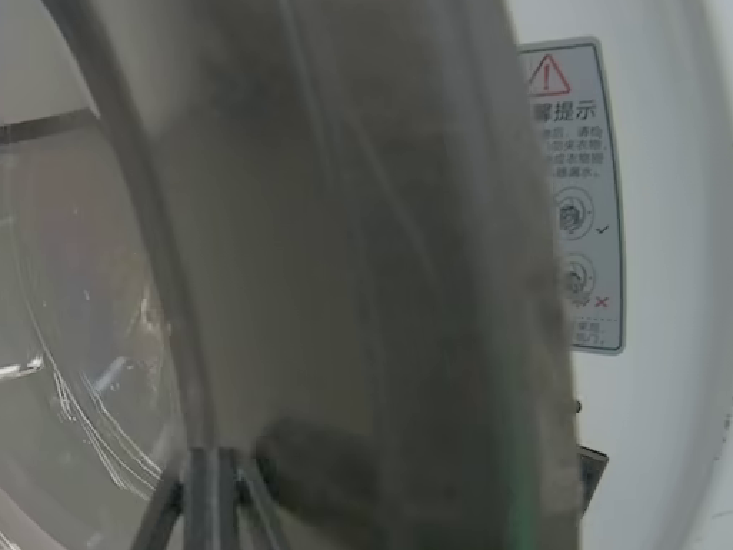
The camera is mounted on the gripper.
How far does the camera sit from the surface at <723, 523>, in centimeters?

21.1 cm

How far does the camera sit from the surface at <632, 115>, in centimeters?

20.0 cm

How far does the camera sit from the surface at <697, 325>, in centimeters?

20.3 cm

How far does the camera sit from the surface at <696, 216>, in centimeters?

19.8 cm

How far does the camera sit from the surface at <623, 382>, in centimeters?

21.2 cm

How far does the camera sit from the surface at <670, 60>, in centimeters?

19.4 cm

